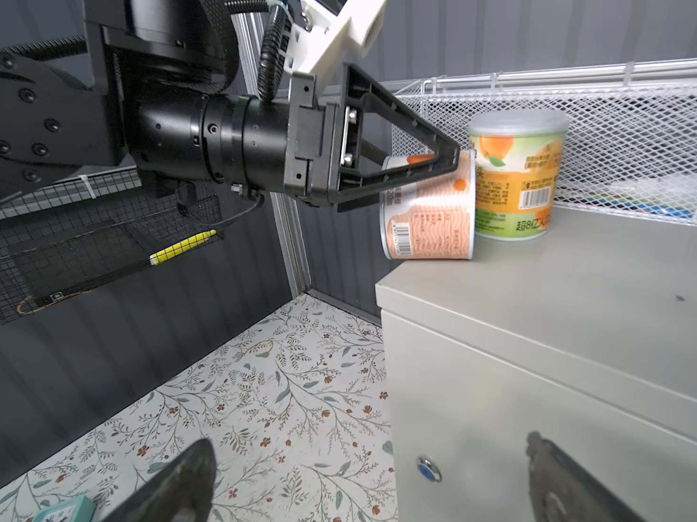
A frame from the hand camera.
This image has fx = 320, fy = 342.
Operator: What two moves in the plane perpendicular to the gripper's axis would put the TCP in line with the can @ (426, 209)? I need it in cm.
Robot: You'd move 3.9 centimeters right and 2.8 centimeters up.
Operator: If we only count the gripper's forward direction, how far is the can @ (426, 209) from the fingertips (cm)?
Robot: Close to 15.3 centimeters.
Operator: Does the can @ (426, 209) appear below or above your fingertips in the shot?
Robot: The can @ (426, 209) appears above the fingertips in the shot.
